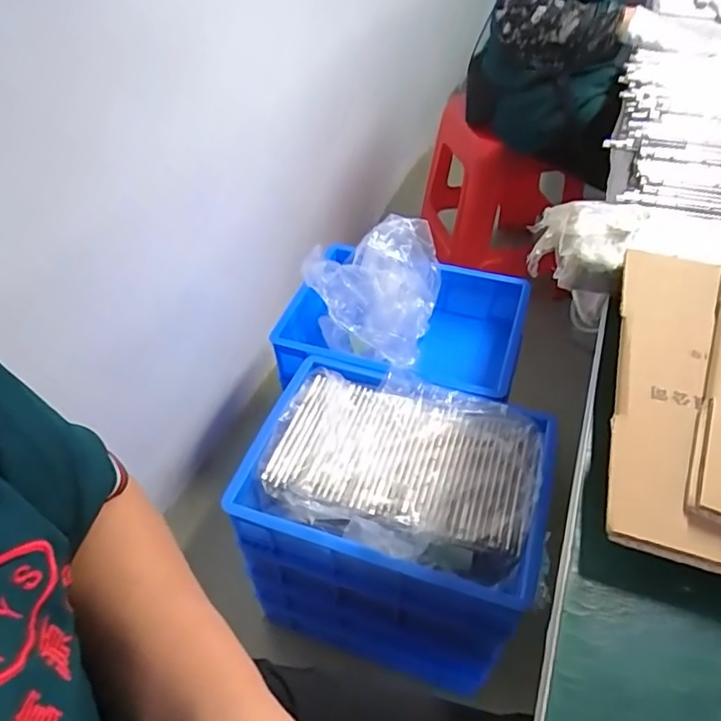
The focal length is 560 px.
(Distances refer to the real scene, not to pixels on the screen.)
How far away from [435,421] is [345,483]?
0.17 meters

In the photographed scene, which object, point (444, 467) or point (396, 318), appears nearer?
point (444, 467)

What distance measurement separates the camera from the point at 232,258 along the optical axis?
1215 millimetres

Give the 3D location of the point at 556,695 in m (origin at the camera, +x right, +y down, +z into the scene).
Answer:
(0.106, 0.181, 0.304)

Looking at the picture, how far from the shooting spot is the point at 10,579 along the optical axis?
19.6 centimetres

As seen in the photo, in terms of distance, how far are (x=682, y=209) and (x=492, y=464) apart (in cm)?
38.0

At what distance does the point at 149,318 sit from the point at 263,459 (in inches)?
22.20

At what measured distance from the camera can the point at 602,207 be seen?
1.869ft

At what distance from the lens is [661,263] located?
0.49 meters

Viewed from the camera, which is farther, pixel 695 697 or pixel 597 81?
pixel 597 81

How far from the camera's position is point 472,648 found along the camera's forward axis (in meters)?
0.77

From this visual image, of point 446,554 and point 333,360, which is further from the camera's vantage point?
point 333,360

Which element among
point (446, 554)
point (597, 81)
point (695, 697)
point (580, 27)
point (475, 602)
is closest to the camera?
point (695, 697)

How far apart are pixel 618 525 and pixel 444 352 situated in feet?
3.08

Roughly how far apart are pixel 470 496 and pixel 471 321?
20.79 inches

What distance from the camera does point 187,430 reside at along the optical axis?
4.708 feet

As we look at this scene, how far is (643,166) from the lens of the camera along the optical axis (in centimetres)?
61.9

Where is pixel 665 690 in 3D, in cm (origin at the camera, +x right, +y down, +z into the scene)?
(16.5, 17.8, 30.4)

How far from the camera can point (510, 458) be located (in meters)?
0.78

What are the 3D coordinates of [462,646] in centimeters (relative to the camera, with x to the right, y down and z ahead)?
(14.2, 39.8, 78.1)

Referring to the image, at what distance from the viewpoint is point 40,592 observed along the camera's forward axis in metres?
0.20

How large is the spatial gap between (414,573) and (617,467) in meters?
0.39

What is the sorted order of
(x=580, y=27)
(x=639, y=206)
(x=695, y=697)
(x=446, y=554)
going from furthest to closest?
(x=580, y=27) > (x=446, y=554) > (x=639, y=206) > (x=695, y=697)
